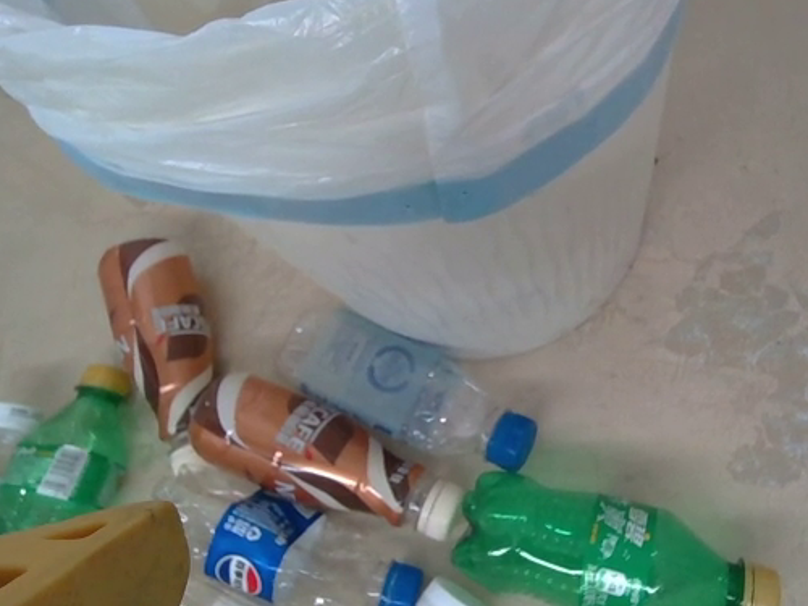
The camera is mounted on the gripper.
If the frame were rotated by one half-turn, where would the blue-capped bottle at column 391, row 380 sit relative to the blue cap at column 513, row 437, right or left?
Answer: right
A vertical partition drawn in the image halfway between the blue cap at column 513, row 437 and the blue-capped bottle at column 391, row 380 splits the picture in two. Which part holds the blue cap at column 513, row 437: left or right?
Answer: right
